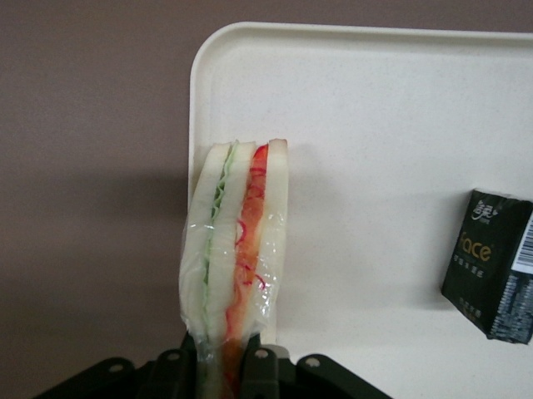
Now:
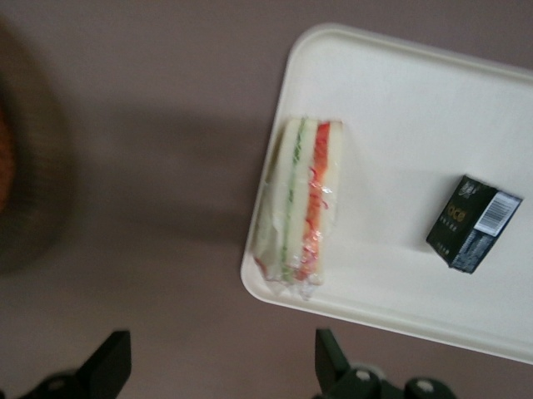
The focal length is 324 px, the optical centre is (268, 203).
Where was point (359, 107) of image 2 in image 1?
[302, 122]
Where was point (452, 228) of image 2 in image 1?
[476, 272]
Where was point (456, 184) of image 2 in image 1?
[466, 205]
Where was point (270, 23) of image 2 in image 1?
[161, 36]
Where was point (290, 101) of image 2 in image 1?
[206, 132]
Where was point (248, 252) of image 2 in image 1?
hidden
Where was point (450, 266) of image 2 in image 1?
[489, 336]
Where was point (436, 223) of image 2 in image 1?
[450, 265]
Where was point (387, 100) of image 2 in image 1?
[339, 105]
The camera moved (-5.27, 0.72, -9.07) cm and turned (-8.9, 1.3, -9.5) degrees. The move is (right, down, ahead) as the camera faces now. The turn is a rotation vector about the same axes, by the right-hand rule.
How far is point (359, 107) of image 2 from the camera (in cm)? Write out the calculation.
In image 1: (302, 122)
Lens distortion: small
With the camera's turn undone = (302, 122) rotated by (8.9, -1.3, 9.5) degrees = (314, 73)
Disparity in x = 314 - 359 = -45 px
Pixels from centre = 314 - 268 = 46 px
Depth = (focal length · move right - pixels from centre · move ahead) / disparity = (324 · (-5.27) - 46 · (-9.07)) / (-45) = (-1707.48 - (-417.22)) / (-45) = -1290.26 / (-45) = 28.7 cm
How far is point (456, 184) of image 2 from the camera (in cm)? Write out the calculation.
In image 1: (466, 205)
Lens distortion: small
With the camera's turn undone = (466, 205) rotated by (8.9, -1.3, 9.5) degrees = (458, 187)
Disparity in y = 187 - 184 = 3 px, too small to triangulate
Depth by eye ≈ 29.7 cm
